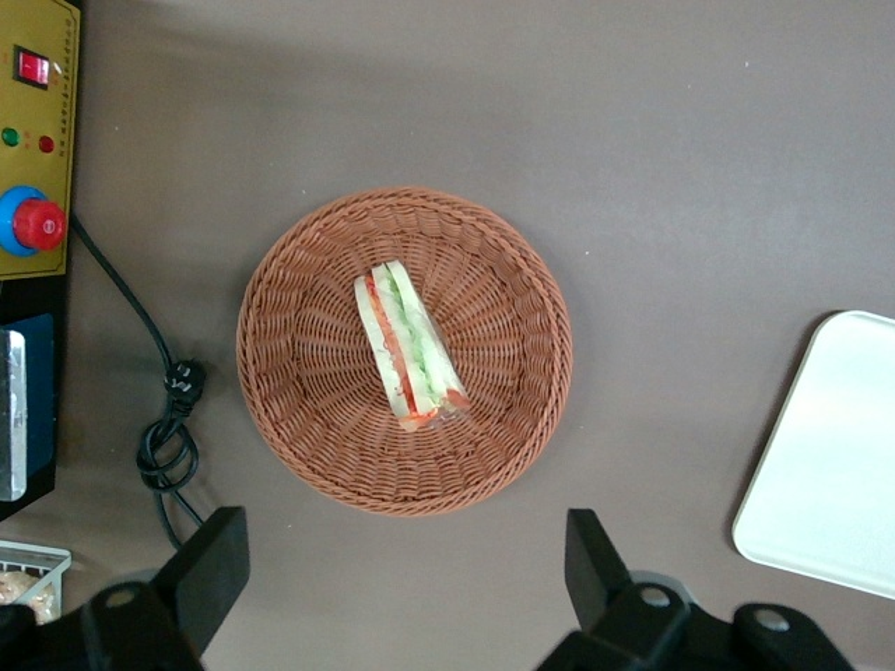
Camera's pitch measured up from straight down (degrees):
10
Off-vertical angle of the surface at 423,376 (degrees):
60
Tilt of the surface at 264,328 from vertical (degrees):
36
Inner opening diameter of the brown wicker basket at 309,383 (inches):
11
